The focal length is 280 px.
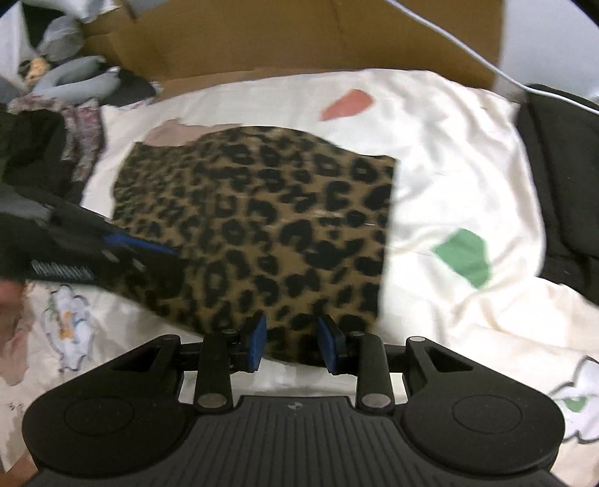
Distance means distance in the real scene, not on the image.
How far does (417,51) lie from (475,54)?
84 mm

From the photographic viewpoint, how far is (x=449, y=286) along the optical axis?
181 millimetres

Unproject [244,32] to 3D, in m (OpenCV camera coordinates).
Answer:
(-0.100, -0.417, 0.391)

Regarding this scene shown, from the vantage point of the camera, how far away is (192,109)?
0.398 meters

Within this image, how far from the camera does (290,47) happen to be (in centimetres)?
38.7

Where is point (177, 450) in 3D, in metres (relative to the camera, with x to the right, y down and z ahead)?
(-0.023, 0.037, 0.041)

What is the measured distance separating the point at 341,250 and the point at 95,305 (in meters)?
0.282

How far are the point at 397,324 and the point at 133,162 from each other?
0.386 meters

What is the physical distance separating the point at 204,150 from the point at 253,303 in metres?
0.169

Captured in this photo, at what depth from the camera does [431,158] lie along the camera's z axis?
0.240 m

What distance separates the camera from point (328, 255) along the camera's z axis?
193 mm

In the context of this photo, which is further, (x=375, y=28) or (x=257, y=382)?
(x=375, y=28)

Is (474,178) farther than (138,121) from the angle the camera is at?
No

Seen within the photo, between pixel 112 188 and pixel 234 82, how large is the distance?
0.970 ft

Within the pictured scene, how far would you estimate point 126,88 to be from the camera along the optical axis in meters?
0.527

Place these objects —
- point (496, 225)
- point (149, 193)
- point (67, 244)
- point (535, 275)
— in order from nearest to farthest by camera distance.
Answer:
point (67, 244) < point (535, 275) < point (496, 225) < point (149, 193)

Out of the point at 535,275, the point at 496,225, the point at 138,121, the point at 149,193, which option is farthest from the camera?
the point at 138,121

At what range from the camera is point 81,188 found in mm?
385

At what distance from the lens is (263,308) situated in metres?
0.189

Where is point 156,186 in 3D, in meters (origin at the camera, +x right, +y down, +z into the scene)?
(-0.157, -0.077, 0.276)

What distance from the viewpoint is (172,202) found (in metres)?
0.255

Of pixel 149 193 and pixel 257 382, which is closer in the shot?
pixel 257 382

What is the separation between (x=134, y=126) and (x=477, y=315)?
610 mm
